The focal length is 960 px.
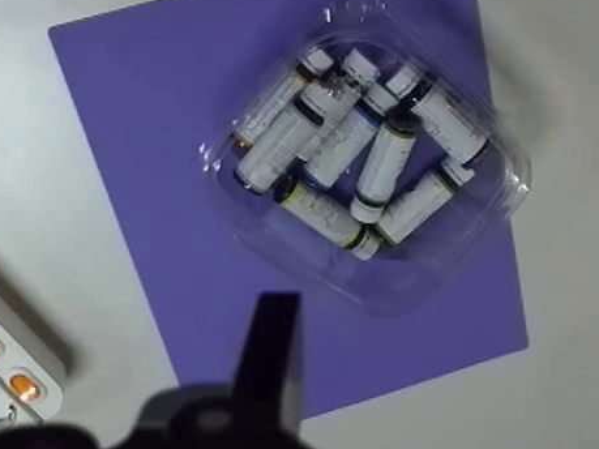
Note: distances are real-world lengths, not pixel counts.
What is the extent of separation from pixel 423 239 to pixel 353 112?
0.382 ft

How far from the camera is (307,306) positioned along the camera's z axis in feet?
2.25

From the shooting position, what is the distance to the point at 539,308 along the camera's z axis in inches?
28.44

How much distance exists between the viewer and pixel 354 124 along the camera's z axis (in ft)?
1.95

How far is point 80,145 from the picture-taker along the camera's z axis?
60.8cm

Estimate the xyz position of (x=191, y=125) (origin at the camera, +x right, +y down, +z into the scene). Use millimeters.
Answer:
(-67, -62, 612)

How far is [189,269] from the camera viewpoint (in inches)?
25.94

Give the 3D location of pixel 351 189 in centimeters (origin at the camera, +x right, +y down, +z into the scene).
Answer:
(3.5, -2.3, 62.5)

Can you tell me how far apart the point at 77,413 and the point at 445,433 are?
28.4 cm

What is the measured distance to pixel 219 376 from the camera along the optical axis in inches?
27.62

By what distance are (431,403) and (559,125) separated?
24.2 centimetres

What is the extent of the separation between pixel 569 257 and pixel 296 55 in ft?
0.89

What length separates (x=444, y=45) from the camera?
610 millimetres

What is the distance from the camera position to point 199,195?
2.087 feet

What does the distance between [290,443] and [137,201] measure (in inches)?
20.85

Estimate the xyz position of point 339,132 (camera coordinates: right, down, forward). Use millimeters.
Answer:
(26, -57, 597)

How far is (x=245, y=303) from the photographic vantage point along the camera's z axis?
2.225 ft

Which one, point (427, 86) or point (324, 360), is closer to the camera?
point (427, 86)

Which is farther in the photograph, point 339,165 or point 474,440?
point 474,440

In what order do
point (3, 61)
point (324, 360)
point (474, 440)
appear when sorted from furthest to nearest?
point (474, 440) > point (324, 360) > point (3, 61)

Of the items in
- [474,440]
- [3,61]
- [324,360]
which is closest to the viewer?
[3,61]
